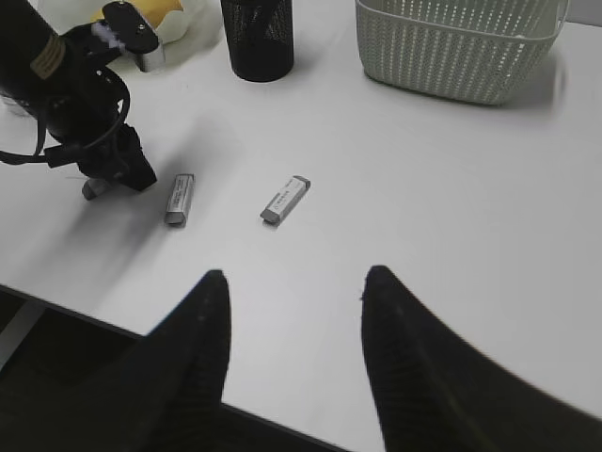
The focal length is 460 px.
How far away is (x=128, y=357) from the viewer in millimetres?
79

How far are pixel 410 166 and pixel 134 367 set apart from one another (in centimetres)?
39.7

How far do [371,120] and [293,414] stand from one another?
301mm

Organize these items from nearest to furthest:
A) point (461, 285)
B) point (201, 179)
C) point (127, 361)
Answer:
point (127, 361)
point (461, 285)
point (201, 179)

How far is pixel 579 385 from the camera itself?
0.32m

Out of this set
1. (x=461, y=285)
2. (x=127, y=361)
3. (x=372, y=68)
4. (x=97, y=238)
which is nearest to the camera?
(x=127, y=361)

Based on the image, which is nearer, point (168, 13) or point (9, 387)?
point (168, 13)

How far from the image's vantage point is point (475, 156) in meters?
0.45

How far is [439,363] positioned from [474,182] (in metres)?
0.38

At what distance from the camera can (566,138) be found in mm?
459

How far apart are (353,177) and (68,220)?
26.3 cm

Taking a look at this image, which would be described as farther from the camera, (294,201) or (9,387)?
(9,387)

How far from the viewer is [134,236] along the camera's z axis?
40.4 centimetres

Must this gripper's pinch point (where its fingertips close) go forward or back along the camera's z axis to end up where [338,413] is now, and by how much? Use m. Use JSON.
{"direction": "forward", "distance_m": 0.188}

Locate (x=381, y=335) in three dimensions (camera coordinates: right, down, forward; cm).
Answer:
(1.7, 2.8, 10.2)

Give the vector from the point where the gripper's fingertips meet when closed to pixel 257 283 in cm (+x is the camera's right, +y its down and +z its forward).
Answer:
(-3.6, 3.5, 25.0)

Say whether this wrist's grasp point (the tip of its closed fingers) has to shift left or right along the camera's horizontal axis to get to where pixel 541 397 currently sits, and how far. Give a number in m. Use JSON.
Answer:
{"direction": "right", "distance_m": 0.036}

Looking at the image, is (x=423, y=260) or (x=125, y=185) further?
(x=125, y=185)

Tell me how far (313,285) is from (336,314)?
3.1 centimetres

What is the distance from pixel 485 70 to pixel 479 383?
44.1 centimetres

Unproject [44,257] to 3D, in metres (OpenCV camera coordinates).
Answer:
(-0.219, 0.041, 0.395)

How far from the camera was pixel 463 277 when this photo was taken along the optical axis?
368 millimetres

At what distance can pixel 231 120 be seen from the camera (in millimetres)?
494

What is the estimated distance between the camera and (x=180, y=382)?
0.07m

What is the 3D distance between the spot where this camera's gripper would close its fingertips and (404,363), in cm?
4.1

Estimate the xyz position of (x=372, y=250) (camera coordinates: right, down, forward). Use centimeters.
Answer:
(5.8, 3.5, 38.7)

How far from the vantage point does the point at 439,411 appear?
0.219 feet
